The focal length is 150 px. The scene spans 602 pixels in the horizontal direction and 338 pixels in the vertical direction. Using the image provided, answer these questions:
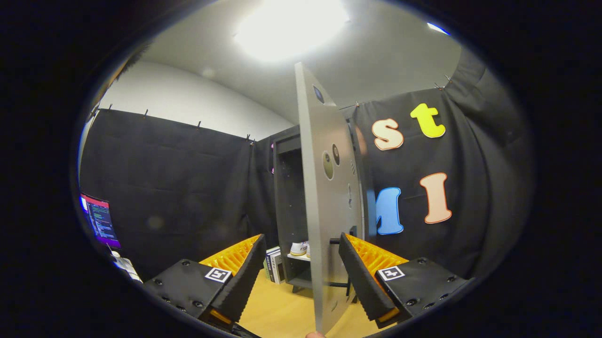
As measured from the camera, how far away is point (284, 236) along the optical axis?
0.599 metres

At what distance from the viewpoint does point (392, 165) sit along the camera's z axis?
0.759m

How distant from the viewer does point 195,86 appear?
96.6cm

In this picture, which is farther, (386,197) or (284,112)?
(284,112)

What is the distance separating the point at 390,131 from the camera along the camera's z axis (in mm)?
789

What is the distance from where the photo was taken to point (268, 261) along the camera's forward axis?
27.09 inches

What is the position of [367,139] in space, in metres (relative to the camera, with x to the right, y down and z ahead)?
(0.378, -0.254, 0.872)

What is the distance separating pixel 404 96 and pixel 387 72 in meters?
0.761

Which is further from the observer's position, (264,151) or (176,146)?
(264,151)

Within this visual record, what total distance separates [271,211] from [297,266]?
55.1cm

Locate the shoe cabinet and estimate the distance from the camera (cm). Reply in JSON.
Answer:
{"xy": [289, 188], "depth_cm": 68.8}

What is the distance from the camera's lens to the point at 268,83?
1.408 m

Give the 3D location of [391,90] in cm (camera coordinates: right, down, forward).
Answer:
(91.2, -103.4, 121.9)

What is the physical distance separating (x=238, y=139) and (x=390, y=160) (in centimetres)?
118.2

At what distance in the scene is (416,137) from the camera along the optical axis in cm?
68.7

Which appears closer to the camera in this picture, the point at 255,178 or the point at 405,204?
the point at 405,204

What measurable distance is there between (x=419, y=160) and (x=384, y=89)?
1.166 m

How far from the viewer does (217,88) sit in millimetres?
1211

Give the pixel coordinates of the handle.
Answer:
(348, 287)
